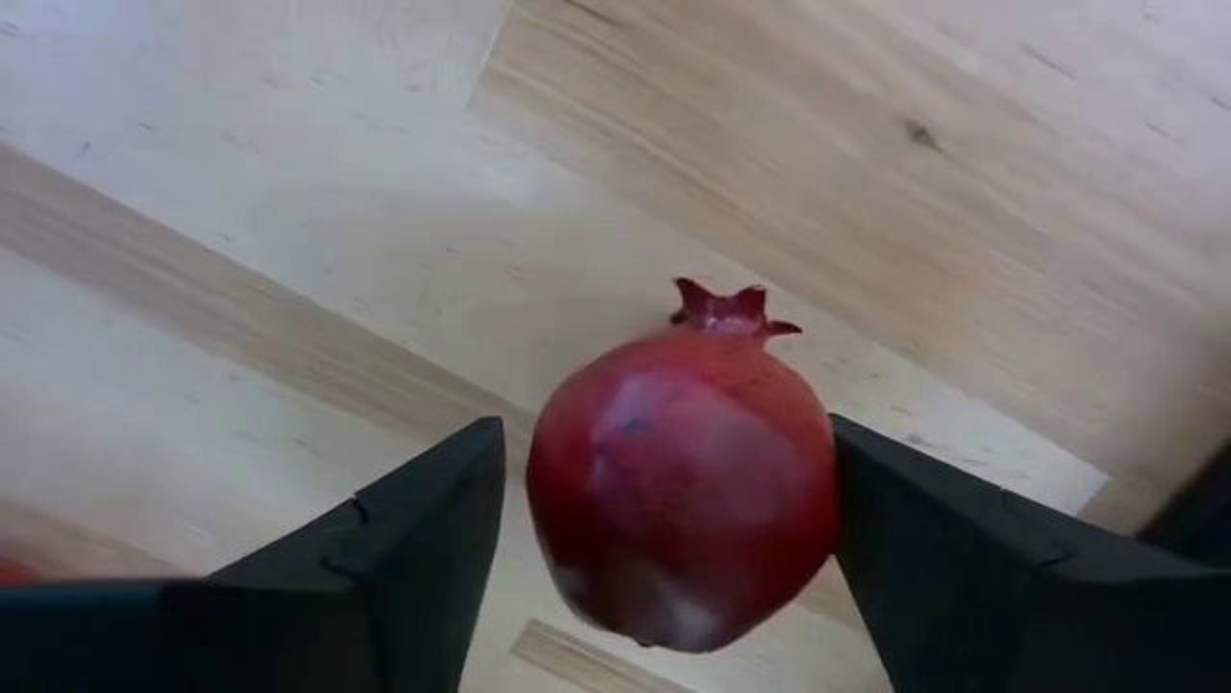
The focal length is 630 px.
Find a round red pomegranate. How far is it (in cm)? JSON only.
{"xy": [681, 484], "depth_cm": 7.7}
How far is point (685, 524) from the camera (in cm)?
7.7
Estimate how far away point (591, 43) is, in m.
0.096
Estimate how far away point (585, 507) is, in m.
0.080
